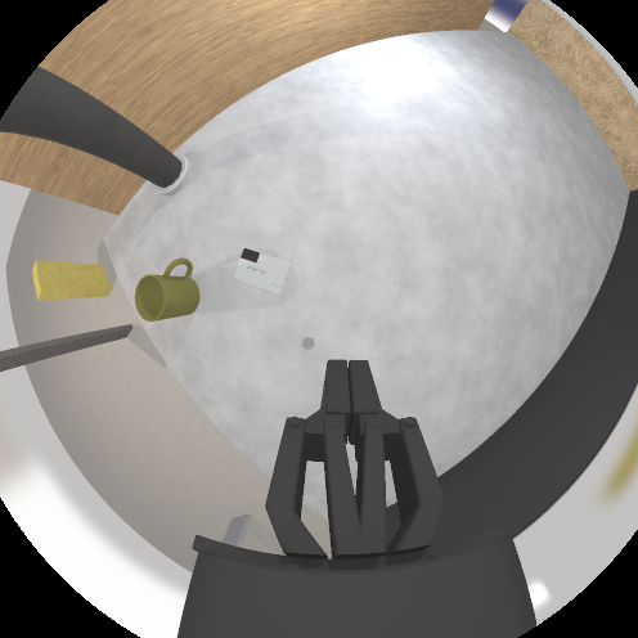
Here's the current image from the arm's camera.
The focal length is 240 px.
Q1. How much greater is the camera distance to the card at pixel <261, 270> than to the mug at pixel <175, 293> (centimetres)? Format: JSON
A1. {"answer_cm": 6.1}

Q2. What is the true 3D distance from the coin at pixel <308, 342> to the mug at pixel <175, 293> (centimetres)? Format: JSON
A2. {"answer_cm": 22.3}

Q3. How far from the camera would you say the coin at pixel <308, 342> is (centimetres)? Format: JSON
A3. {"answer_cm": 37.8}

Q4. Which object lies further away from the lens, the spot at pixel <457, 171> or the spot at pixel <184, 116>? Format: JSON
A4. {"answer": "spot at pixel <184, 116>"}

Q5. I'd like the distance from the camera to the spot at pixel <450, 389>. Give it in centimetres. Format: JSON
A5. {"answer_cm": 37.7}

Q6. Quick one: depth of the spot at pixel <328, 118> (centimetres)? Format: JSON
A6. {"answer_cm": 33.0}

